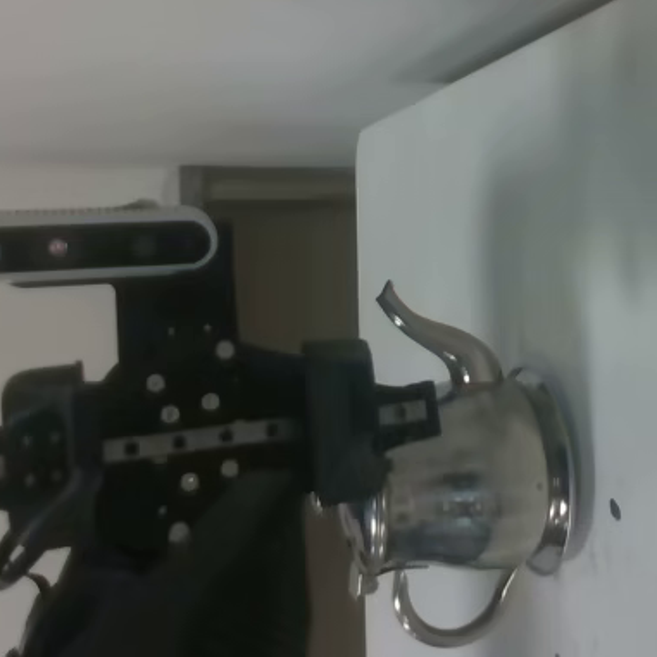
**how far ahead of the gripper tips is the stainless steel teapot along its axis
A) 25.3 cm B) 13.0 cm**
A

